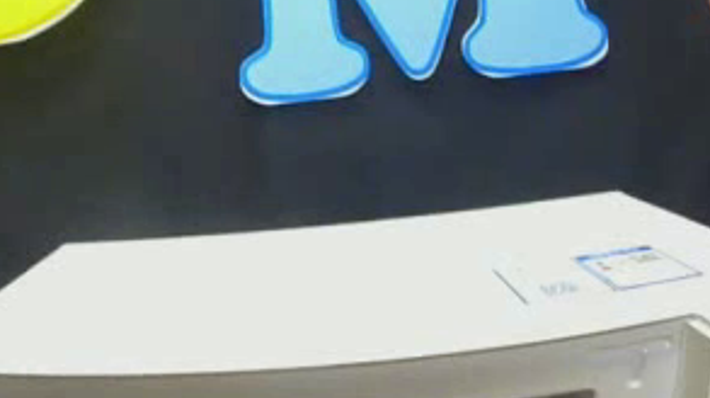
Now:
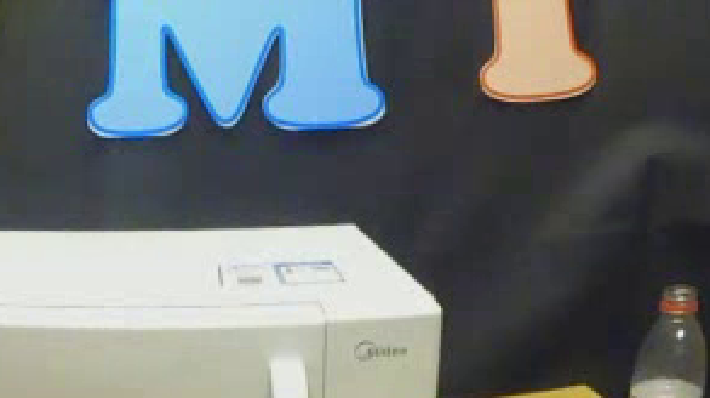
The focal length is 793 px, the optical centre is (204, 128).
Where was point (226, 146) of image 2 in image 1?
[420, 105]
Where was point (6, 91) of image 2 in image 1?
[129, 57]
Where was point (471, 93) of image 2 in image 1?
[702, 18]
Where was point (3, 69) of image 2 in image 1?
[123, 29]
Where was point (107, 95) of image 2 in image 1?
[264, 50]
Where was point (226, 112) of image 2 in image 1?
[417, 61]
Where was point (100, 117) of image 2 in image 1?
[257, 79]
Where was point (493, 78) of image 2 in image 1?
out of view
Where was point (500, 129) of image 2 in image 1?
out of view
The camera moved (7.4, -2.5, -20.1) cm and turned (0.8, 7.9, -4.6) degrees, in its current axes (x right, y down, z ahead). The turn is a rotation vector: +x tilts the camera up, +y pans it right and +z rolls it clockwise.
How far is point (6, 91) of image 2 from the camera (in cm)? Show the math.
Match in image 1: (129, 57)
Lens distortion: too large to triangulate
Depth: about 89.2 cm
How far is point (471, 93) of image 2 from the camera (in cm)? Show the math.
Match in image 1: (702, 18)
Lens distortion: too large to triangulate
Depth: about 88.8 cm
